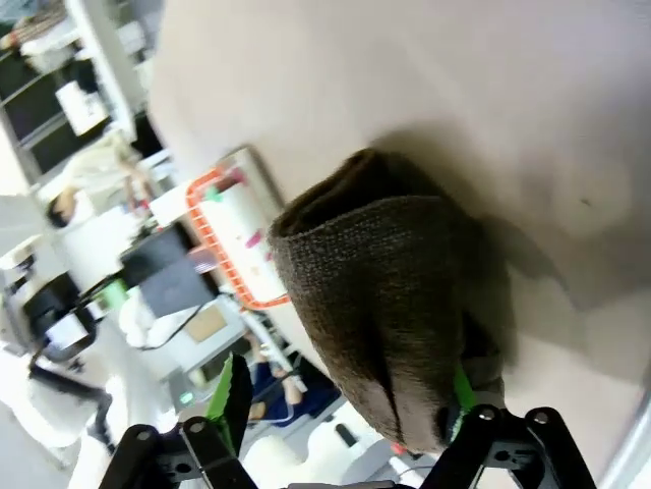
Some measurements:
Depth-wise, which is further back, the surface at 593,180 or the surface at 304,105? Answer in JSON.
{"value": "surface at 304,105"}
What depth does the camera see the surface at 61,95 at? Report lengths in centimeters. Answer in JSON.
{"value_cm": 373.8}
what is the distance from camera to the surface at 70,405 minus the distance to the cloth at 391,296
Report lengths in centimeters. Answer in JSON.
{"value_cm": 23.1}
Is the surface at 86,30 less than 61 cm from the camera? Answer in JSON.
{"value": false}
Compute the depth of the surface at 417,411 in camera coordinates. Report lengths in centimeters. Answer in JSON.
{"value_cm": 12.4}
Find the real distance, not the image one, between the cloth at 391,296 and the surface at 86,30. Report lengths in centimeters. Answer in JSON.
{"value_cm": 166.0}
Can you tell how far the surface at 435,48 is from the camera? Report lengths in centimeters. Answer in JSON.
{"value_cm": 10.5}
